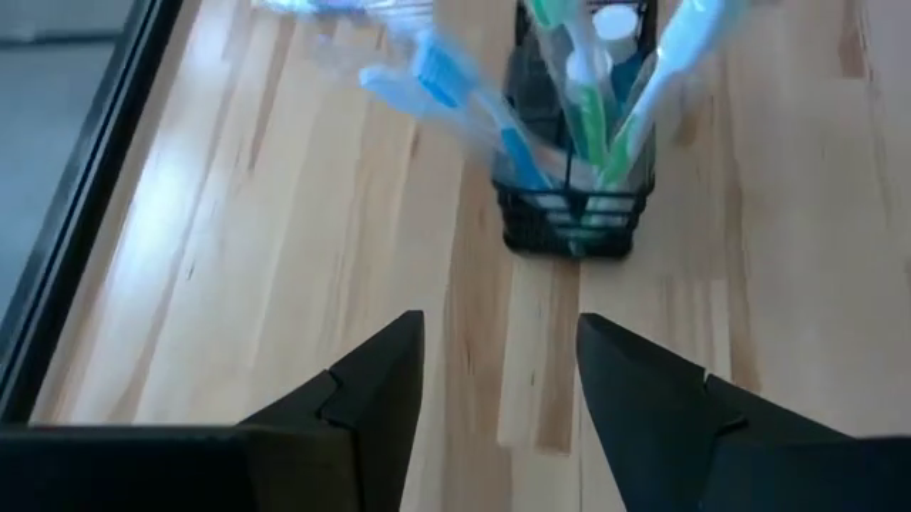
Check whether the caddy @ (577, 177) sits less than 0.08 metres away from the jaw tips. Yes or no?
No.
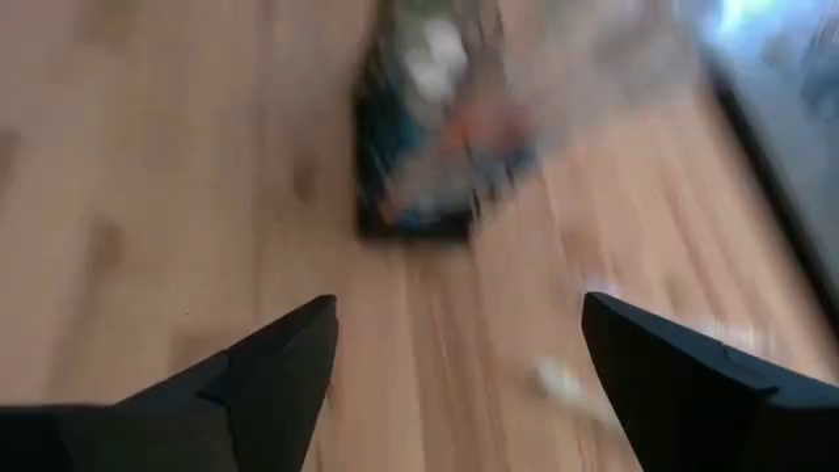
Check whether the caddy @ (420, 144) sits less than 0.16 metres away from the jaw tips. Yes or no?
Yes.
